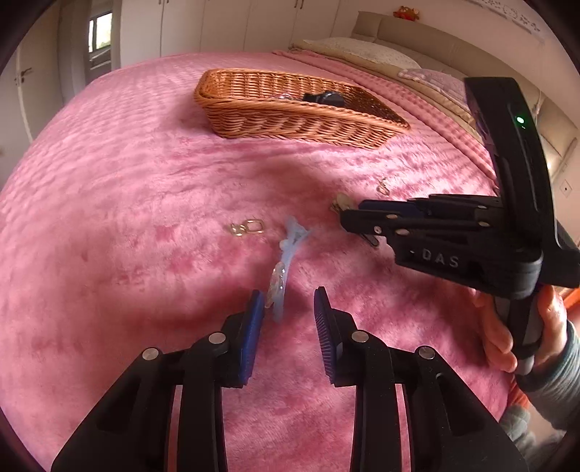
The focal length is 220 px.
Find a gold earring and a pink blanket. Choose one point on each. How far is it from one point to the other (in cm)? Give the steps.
Gold earring: at (248, 228), depth ≈ 16.0 cm
Pink blanket: at (127, 218), depth ≈ 14.3 cm
Gap in the image plane ≈ 10.0 cm
Depth gap = 16.0 − 14.3 = 1.7 cm
Straight-line distance = √(gap in the image plane² + depth gap²) = √(10.0² + 1.7²) = 10.1 cm
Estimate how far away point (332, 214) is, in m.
0.186
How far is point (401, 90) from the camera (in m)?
0.703
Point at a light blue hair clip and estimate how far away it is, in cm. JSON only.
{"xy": [288, 254], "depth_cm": 15.2}
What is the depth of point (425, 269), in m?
0.094
